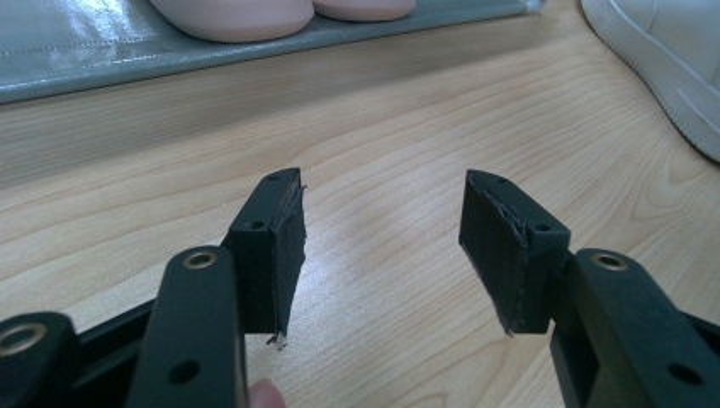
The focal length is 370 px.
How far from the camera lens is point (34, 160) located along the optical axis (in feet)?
0.483

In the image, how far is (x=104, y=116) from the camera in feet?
0.550

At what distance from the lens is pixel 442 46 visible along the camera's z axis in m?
0.286

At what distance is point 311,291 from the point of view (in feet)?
0.490

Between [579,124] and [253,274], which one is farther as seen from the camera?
[579,124]

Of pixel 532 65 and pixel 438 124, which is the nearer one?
pixel 438 124

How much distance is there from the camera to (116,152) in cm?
15.9

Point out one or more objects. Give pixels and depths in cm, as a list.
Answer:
- white sneaker (671,51): 33.0 cm

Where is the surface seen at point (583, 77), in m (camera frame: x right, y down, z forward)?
(0.198, -0.112, 0.324)

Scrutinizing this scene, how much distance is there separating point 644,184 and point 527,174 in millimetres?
101

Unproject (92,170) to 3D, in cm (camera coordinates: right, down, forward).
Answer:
(-11.1, -1.4, 15.2)

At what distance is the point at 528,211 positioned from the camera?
8.3 centimetres

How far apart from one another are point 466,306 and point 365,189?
73 millimetres

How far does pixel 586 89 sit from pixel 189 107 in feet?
1.025

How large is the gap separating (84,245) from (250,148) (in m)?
0.079

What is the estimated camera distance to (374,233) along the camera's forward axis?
173 millimetres

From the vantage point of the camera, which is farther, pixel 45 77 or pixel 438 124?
pixel 438 124

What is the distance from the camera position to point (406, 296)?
0.160 metres
